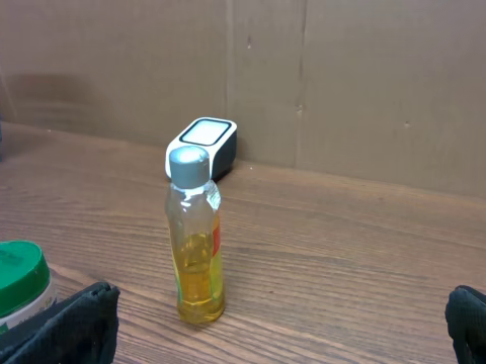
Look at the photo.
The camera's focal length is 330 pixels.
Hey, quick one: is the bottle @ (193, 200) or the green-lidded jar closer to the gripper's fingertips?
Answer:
The bottle
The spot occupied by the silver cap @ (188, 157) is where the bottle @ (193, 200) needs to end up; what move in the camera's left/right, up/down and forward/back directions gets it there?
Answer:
Left by 1mm, up by 34mm, back by 9mm
